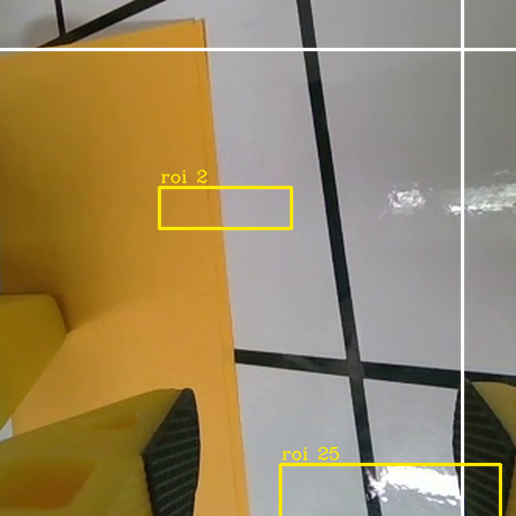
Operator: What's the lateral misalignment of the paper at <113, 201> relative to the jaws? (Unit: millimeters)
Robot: left 62 millimeters
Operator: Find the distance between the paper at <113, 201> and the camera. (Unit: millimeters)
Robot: 184 millimeters
